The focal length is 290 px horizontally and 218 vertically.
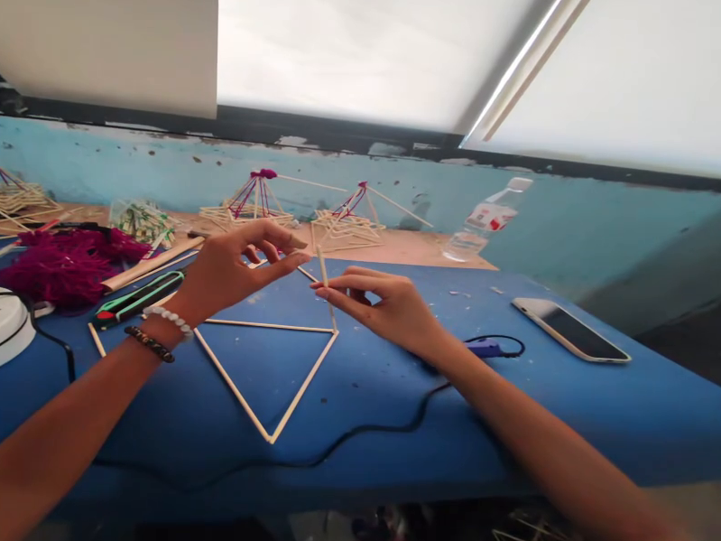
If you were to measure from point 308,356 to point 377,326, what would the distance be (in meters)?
0.10

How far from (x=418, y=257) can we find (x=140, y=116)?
716mm

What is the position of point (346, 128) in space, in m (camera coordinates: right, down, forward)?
(-0.035, -0.413, 0.668)

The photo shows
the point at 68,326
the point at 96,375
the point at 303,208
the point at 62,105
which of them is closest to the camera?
the point at 96,375

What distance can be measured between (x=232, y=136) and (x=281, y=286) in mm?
463

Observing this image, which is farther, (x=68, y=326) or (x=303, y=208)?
(x=303, y=208)

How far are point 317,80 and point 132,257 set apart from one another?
1.914 feet

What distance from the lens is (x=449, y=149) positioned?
31.86 inches

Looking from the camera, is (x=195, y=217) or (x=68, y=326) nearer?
(x=68, y=326)

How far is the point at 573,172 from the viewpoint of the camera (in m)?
1.01

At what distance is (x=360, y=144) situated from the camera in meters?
0.71

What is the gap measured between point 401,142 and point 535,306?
0.52 meters

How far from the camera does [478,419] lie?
331 mm

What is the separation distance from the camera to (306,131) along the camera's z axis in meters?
0.64

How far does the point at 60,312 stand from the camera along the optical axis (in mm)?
259

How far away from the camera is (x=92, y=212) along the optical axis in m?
0.50

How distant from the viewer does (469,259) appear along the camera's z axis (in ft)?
2.55

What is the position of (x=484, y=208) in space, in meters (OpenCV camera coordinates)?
(0.229, -0.164, 0.698)

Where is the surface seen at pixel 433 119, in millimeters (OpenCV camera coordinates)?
(144, -435, 733)

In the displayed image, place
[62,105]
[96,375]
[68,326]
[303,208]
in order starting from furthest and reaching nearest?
1. [303,208]
2. [62,105]
3. [68,326]
4. [96,375]

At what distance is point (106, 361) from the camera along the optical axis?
0.17m

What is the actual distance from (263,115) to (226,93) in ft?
0.29
